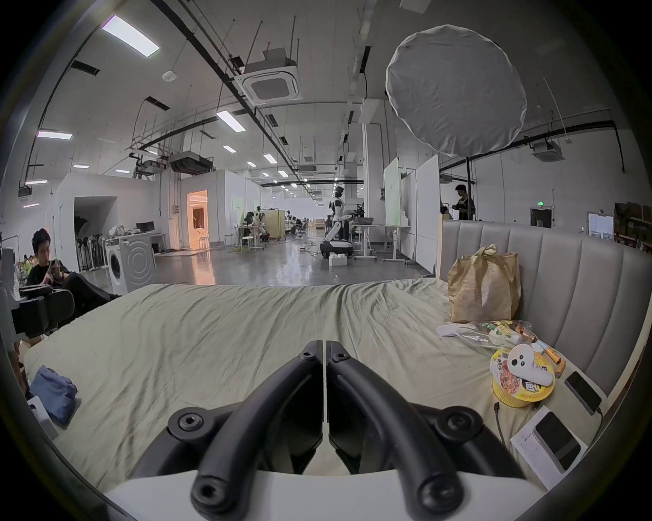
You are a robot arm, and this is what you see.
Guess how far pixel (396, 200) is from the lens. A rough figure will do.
Approx. 3.7 m
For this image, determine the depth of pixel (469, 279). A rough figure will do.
Approx. 0.5 m
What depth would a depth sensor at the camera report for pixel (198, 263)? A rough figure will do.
Approx. 4.2 m
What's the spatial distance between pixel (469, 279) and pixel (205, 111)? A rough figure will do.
Approx. 6.3 m
